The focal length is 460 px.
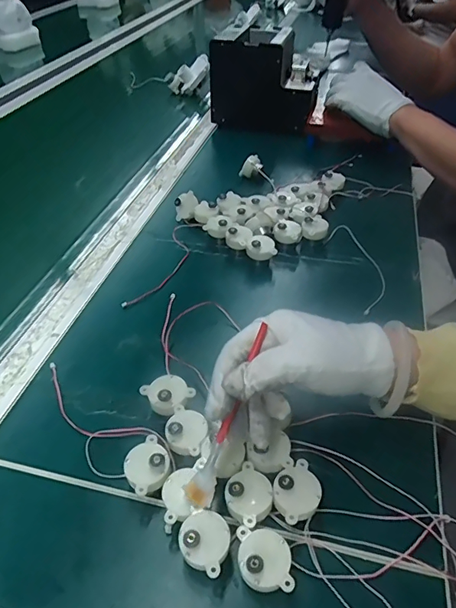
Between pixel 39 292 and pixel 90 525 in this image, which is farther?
pixel 39 292

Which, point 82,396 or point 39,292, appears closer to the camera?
point 82,396

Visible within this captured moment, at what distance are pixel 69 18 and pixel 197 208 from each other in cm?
155.5

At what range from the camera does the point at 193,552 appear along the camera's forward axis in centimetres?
28.2

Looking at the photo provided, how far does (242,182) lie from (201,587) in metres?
0.535

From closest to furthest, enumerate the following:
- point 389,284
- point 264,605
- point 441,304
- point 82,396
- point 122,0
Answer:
point 264,605 < point 82,396 < point 389,284 < point 441,304 < point 122,0

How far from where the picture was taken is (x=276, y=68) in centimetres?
73.6

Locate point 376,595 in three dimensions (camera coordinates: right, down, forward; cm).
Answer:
(9.1, 18.0, 28.3)

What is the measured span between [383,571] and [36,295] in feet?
1.333

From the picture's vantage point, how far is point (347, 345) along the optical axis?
306 mm

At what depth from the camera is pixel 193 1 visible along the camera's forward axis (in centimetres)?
176.5

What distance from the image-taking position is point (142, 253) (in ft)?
1.826

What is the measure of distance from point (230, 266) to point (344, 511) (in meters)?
0.299

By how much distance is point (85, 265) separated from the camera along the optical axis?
53.8 cm

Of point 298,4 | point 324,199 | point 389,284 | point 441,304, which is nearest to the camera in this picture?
point 389,284

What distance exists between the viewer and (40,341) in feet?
1.471

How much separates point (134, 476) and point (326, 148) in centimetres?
61.7

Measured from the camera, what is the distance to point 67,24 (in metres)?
1.706

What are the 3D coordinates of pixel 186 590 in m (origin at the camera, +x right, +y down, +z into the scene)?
(-0.026, 0.181, 0.289)

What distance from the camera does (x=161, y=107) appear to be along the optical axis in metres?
1.008

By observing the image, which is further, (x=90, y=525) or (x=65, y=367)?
(x=65, y=367)

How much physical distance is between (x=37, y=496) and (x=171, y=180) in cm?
48.6

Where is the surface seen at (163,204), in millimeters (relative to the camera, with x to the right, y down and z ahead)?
(-90, -138, 636)
